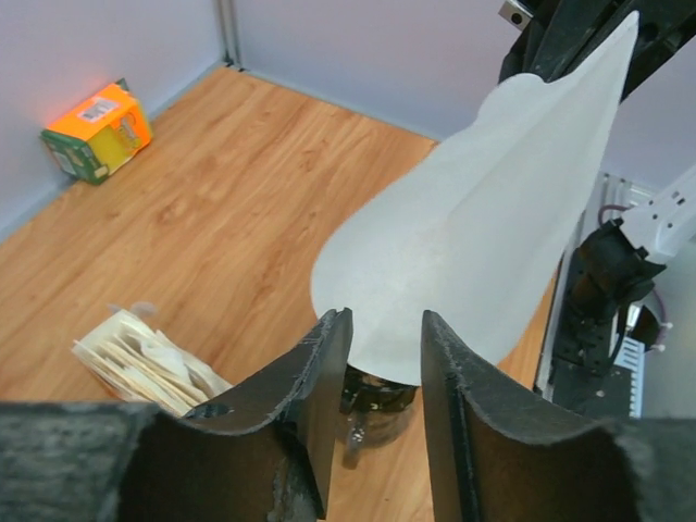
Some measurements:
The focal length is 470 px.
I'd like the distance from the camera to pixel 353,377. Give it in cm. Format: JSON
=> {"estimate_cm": 39.1}
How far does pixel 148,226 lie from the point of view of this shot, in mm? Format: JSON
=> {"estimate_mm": 682}
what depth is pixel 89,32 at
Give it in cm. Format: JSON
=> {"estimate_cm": 68.9}
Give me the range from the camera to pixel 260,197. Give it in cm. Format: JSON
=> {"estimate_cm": 73.2}
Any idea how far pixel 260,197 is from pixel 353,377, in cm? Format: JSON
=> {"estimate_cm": 41.5}
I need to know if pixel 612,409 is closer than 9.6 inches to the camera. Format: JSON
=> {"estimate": false}
